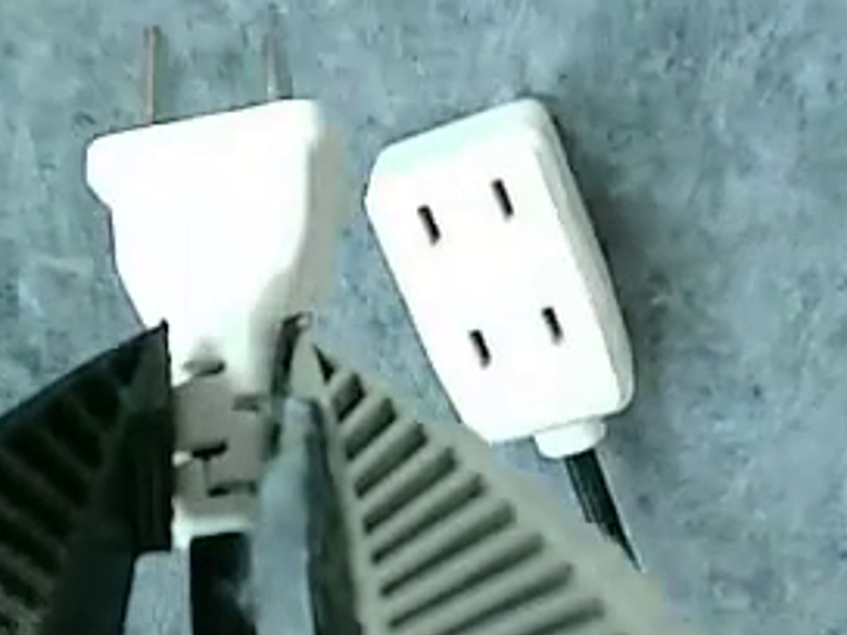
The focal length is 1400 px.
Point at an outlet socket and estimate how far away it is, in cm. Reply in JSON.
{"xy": [499, 272], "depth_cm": 21.4}
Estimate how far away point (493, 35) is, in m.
0.222
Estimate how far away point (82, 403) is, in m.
0.119
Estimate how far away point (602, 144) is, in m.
0.225
